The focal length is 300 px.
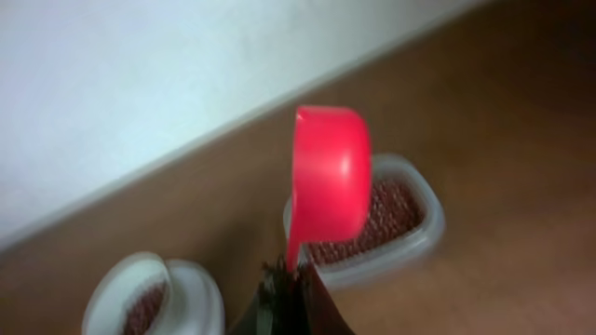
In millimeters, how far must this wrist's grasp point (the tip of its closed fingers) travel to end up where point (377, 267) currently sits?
221

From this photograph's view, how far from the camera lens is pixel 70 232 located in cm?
64.4

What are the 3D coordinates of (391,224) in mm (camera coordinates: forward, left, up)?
(340, -108, -65)

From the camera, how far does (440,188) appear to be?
0.390 m

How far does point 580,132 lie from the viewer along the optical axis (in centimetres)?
36.7

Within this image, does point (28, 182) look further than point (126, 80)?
Yes

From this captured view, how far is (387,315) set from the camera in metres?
0.323

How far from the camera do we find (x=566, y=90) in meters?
0.410

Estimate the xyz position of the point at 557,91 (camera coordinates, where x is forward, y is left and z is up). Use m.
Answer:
(0.414, -0.362, 0.104)

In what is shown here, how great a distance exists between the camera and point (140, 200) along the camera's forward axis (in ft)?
2.034

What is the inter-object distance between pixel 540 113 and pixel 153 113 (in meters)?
0.638

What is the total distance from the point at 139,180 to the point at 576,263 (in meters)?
0.725

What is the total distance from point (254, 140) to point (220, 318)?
328 mm

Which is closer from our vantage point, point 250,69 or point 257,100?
point 250,69

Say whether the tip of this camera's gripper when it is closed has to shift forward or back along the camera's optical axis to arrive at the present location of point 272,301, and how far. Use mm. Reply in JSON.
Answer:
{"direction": "back", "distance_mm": 28}

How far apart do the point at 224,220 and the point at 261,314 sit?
454 mm

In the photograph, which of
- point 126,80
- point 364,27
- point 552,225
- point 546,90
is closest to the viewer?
point 552,225

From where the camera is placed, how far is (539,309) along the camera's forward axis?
0.918 feet

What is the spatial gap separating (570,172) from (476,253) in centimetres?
14.7

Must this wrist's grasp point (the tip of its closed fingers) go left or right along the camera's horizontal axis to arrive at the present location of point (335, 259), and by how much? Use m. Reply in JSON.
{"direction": "right", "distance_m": 0.044}

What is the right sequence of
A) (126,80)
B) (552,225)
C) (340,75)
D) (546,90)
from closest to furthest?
(552,225)
(546,90)
(126,80)
(340,75)

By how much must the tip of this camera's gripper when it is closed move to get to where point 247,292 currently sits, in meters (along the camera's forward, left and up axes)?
(0.308, 0.064, -0.133)

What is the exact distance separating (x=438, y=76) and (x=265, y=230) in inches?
15.32

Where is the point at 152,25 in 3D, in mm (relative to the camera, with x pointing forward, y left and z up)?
(489, 234, 231)

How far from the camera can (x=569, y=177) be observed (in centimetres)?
34.0

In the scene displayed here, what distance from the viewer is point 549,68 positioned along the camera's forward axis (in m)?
0.443

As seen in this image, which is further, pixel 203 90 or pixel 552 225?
pixel 203 90
